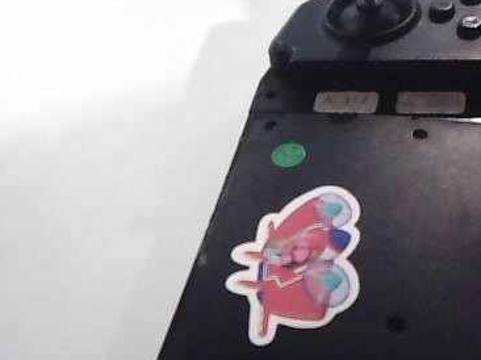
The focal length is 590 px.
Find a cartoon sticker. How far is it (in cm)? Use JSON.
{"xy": [297, 283], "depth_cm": 14.9}
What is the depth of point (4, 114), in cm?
23.5
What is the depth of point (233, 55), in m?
0.256
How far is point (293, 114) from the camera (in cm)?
19.0
